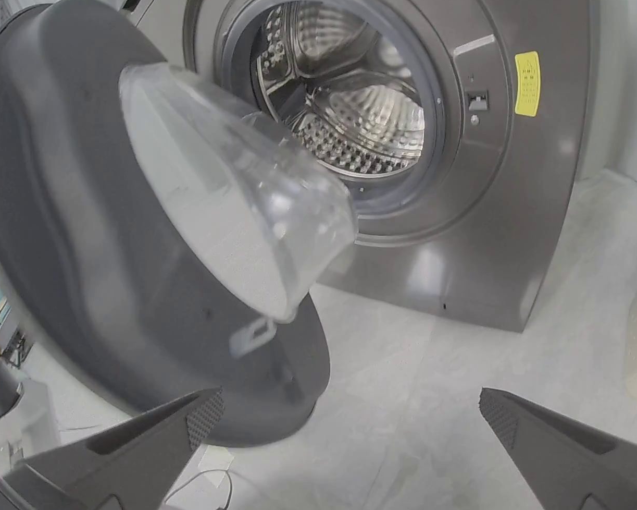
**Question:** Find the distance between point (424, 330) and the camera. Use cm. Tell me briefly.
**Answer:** Depth: 55.2 cm.

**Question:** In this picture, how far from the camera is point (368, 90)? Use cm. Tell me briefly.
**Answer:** Depth: 53.9 cm.

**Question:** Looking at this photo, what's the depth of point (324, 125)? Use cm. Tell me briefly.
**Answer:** Depth: 60.9 cm.

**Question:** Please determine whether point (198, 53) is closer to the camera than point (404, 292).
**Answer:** yes

